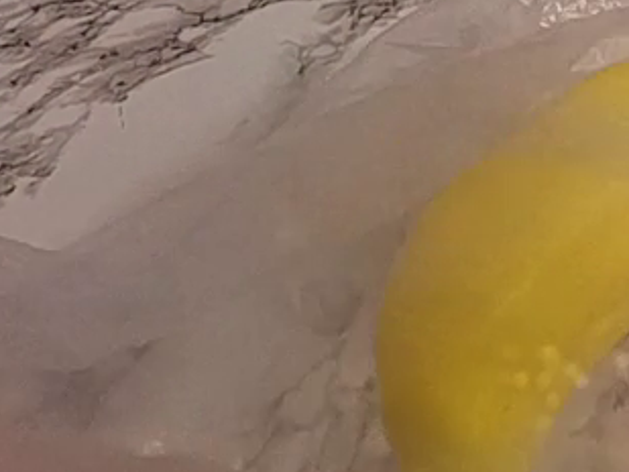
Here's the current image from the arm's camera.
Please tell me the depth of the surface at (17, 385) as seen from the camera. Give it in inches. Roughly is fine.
About 8 in

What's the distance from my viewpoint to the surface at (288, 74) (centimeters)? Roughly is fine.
About 29 cm

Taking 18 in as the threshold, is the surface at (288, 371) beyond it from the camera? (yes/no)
No

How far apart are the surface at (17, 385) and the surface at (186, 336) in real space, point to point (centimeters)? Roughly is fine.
About 5 cm

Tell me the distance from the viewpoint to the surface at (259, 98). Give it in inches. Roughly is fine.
About 11 in

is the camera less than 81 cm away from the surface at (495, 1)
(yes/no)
Yes

